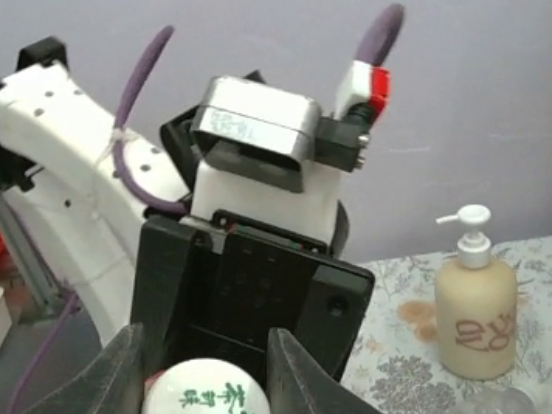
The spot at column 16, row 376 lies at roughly 796 mm from the camera.
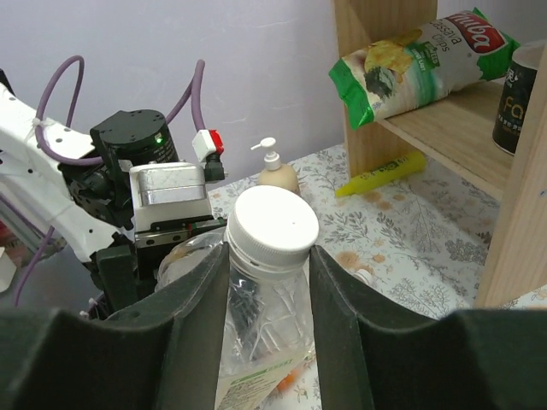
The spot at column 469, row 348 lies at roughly 32 mm from the camera.
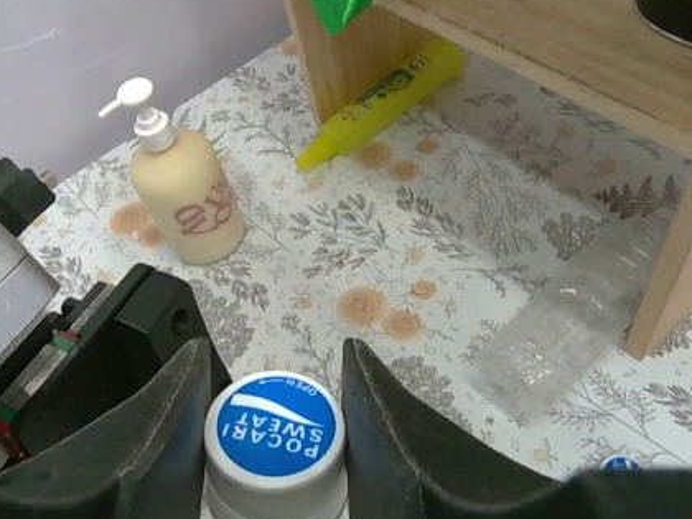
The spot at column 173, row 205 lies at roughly 547 mm from the camera.
